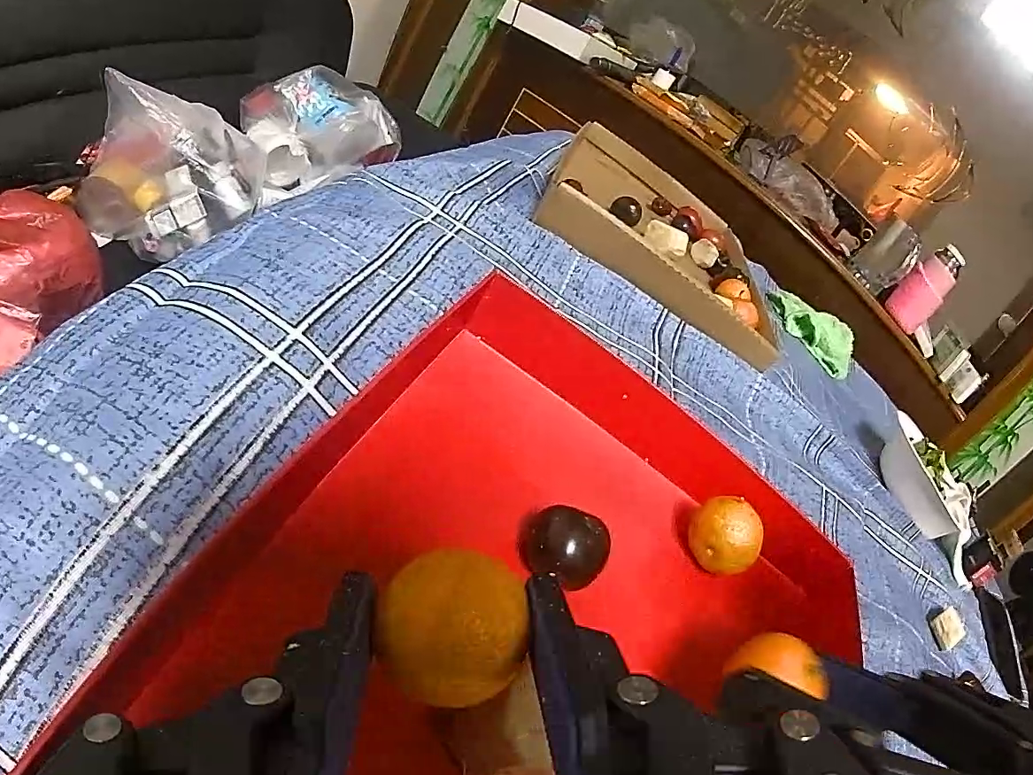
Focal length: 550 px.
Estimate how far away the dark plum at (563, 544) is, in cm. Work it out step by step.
Physical size ≈ 3.0 cm
Edge pixels: (521, 525), (606, 564)
Size in pixels = √((606 - 521)² + (564 - 525)²) = 94 px
Distance = focal length · physical size / size in pixels = 550 · 3.0 / 94 = 17.6 cm
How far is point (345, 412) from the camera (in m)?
0.14
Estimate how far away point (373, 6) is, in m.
1.09
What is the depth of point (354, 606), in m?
0.10
